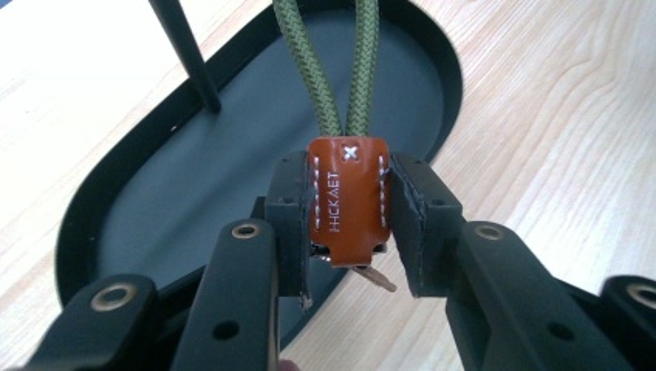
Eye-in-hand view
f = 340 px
3D distance between the surface at (621, 200) and the surface at (389, 320): 200 millimetres
pixel of the dark oval tray: (192, 178)
